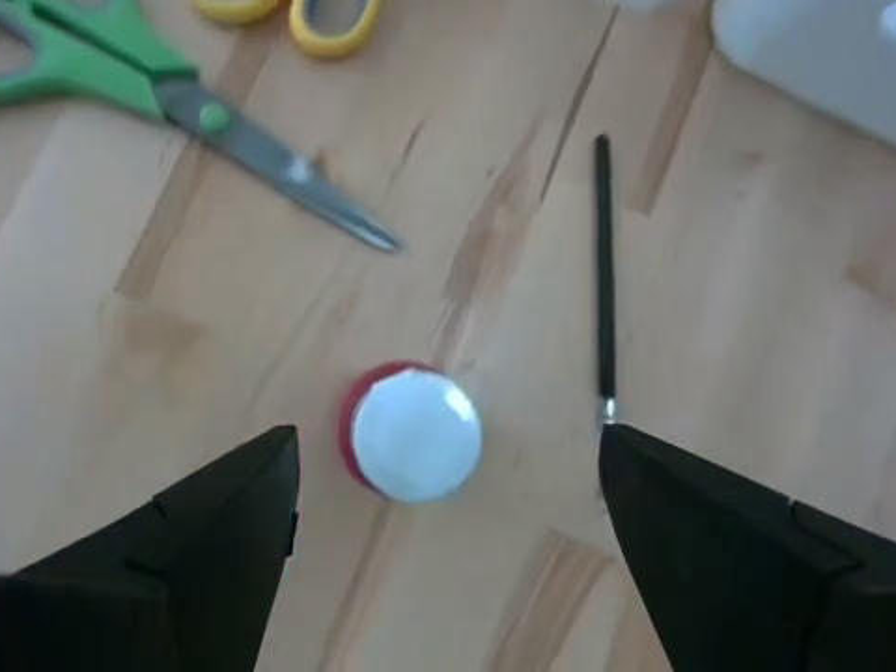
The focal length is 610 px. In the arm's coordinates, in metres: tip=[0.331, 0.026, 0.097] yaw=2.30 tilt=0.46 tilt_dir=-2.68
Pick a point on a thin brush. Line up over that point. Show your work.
Thin brush: at (605, 262)
Spot straight below the gripper: (387, 424)
Error right in the picture ≈ 0.086 m
Error up in the picture ≈ 0.062 m
Picture right, in the arm's axes = (cos(yaw), sin(yaw)) = (cos(2.30), sin(2.30)) = (-0.666, 0.746)
Picture up, in the arm's axes = (-sin(yaw), cos(yaw)) = (-0.746, -0.666)
Move = error right × picture right + error up × picture up = 0.086 × (-0.666, 0.746) + 0.062 × (-0.746, -0.666) = (-0.104, 0.023) m
Target = tip + move = (0.331, 0.026) + (-0.104, 0.023) = (0.227, 0.049) m
Length of the move = √((-0.104)² + 0.023²) = 0.107 m
Lined up before moving (within 0.02 m)? 0.107 ≥ 0.02, so no
